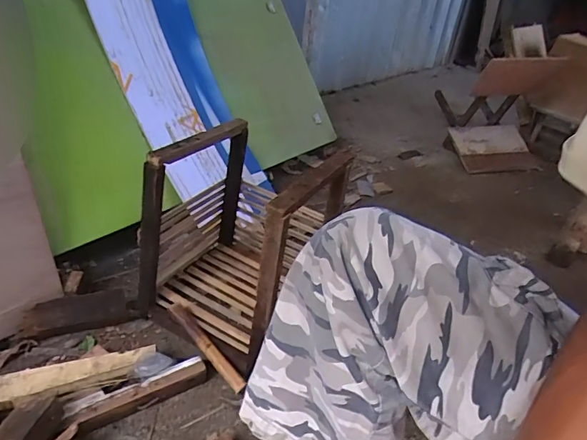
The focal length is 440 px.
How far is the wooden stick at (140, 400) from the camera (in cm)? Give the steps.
Endpoints: (55, 439), (206, 371)
Physical size ≈ 28.0 cm
Size in pixels = √((206 − 55)² + (439 − 371)²) = 166 px
Distance = focal length × physical size / size in pixels = 440 × 28.0 / 166 = 74.2 cm
